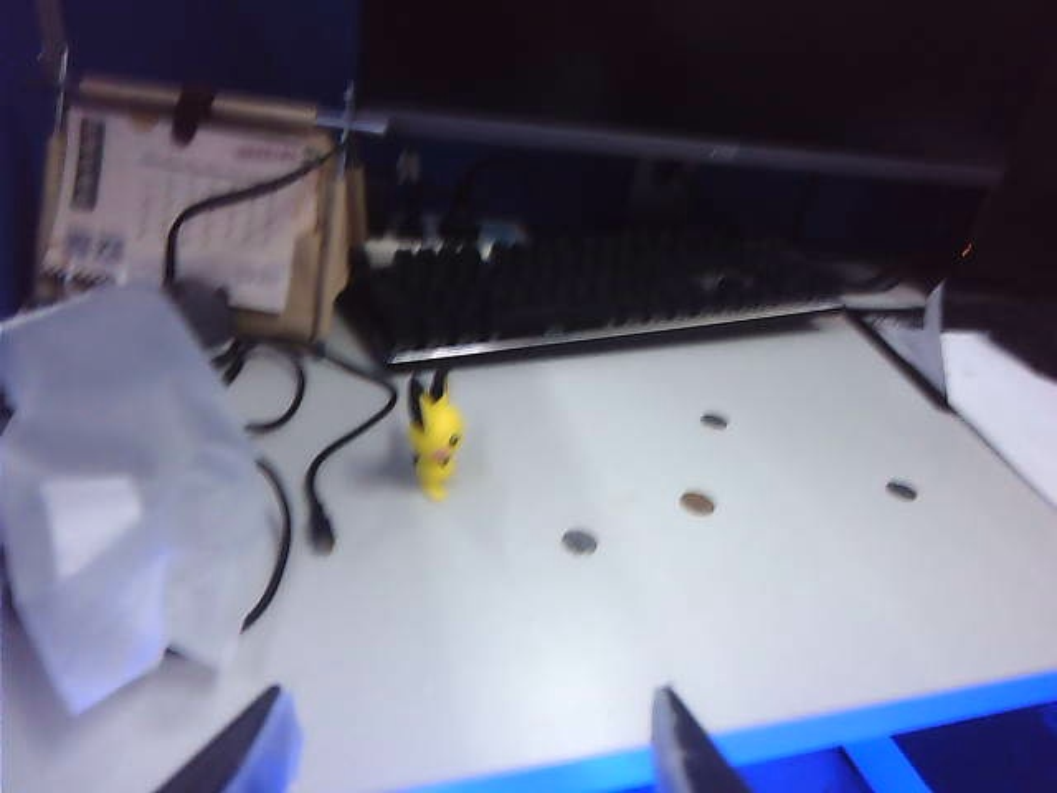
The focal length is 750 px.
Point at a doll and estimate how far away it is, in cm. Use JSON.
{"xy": [433, 443], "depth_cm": 39.1}
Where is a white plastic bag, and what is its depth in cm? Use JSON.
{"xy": [99, 498], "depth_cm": 33.5}
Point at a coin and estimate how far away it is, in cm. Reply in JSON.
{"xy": [697, 504], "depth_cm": 43.8}
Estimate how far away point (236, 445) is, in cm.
37.0
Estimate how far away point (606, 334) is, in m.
0.579
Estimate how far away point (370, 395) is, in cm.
49.4
